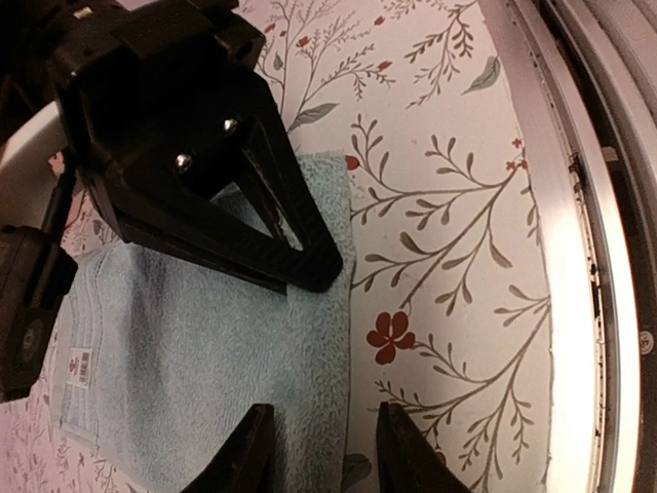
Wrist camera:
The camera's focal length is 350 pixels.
1. So is the spot at column 538, row 431 further from the camera than 40 millimeters, would you say?
Yes.
2. Which sits closer to the camera, the spot at column 381, row 372 or the spot at column 315, row 21, in this frame?
The spot at column 381, row 372.
3. the spot at column 350, row 150 or the spot at column 266, row 353 nearer to camera
The spot at column 266, row 353.
4. Is the spot at column 556, row 279 at less than 80 millimeters from the camera?
No.
5. camera to the spot at column 390, row 110 distance pls
155 millimeters.
6. In three-dimensional space, how far apart are the spot at column 266, row 353 and the spot at column 390, row 110?
122 millimeters.
7. Give an estimate of the distance between the spot at column 538, row 431 and the spot at column 315, row 21.
263 millimeters.
